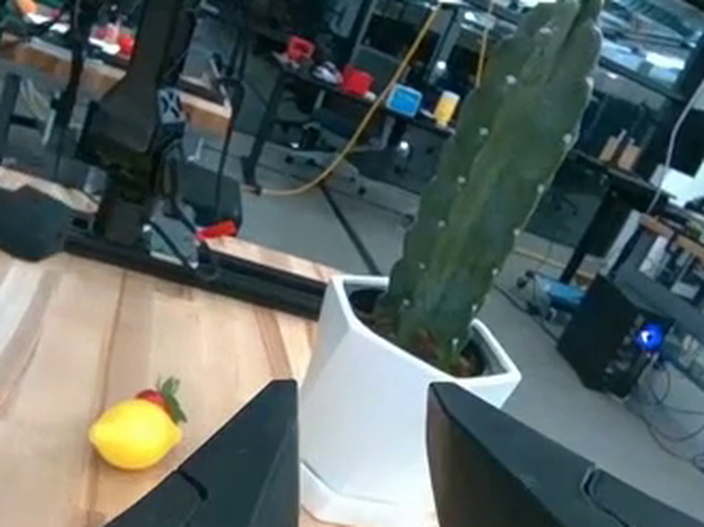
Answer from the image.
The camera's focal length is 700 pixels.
Input: From the wrist cam's point of view, where is the yellow lemon at pixel (135, 434) relative to the gripper's aim, horizontally and vertically?
1: right by 122 mm; down by 178 mm
2: left by 122 mm; down by 178 mm
3: left by 122 mm; up by 178 mm
4: right by 122 mm; up by 178 mm
Output: 2: left by 122 mm; down by 178 mm
Input: How far is it, along the gripper's heading, from the fingertips to the white pot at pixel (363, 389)?
1: 1972 mm
2: 1048 mm
3: 557 mm
4: 296 mm
Output: 4: 296 mm
